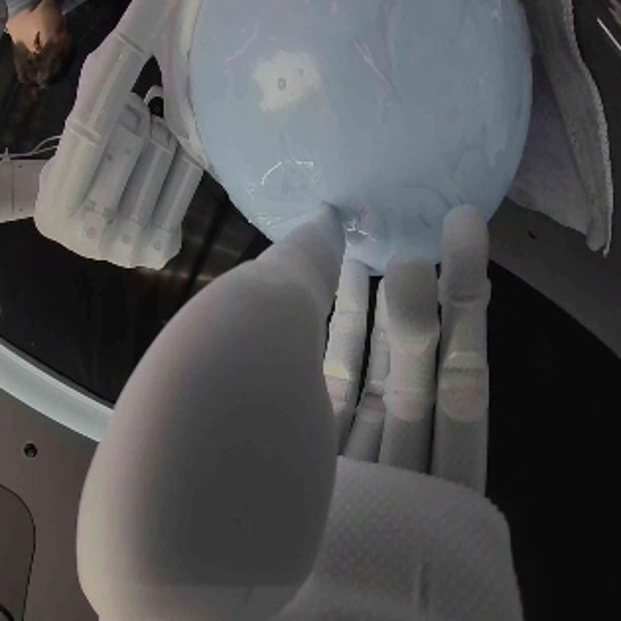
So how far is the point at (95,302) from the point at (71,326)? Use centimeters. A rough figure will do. 19 cm
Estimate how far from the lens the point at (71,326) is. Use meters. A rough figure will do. 0.94 m
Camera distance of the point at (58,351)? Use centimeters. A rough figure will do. 95 cm
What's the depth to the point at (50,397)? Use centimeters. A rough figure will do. 91 cm
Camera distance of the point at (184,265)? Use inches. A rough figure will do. 41 in
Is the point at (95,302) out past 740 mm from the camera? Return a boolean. true
